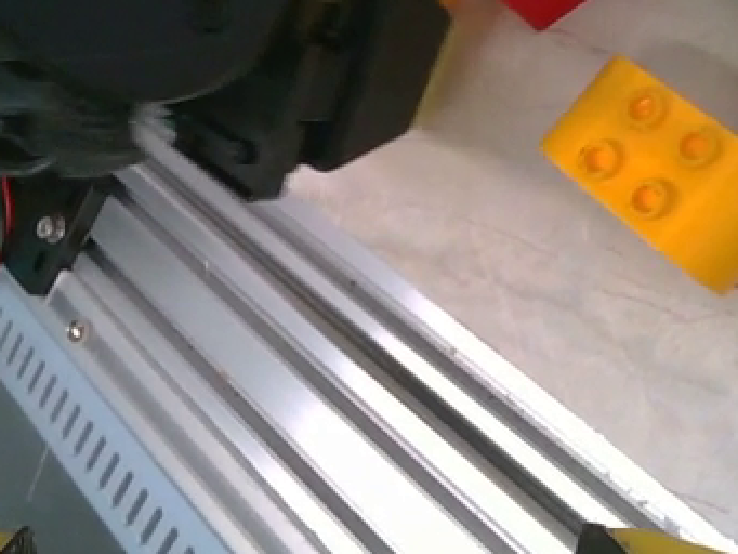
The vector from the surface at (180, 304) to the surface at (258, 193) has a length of 0.151 metres.
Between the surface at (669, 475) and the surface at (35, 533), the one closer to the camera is the surface at (669, 475).
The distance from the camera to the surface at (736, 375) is 0.233 metres.
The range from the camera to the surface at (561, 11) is 0.264 metres.
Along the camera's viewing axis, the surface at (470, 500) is 0.270 metres out.
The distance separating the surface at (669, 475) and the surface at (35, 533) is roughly 0.277 metres.
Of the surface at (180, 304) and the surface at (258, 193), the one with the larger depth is the surface at (180, 304).
